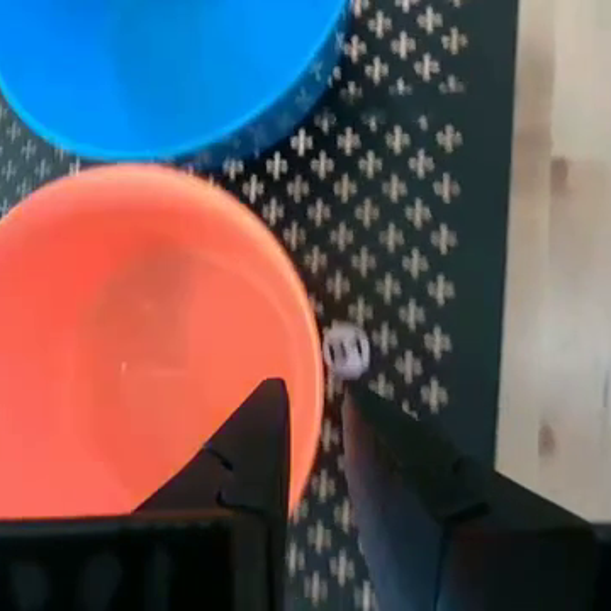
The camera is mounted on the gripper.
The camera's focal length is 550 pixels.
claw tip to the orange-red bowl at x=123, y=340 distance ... 10.8 centimetres.
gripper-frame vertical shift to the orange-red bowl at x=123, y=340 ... Down by 2.2 centimetres.
